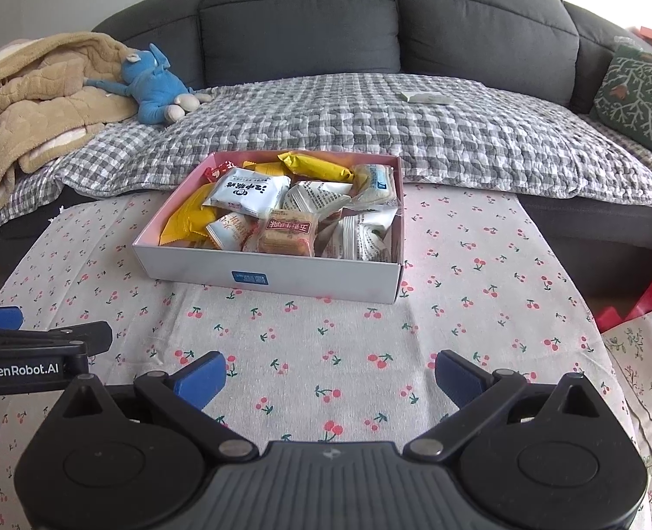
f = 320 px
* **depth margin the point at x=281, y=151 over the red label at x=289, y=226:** 14 centimeters
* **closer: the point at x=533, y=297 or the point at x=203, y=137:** The point at x=533, y=297
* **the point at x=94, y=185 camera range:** 47 centimeters
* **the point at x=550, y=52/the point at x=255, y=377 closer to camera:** The point at x=255, y=377
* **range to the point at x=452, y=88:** 63 centimeters
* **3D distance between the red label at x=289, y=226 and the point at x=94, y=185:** 46 centimeters
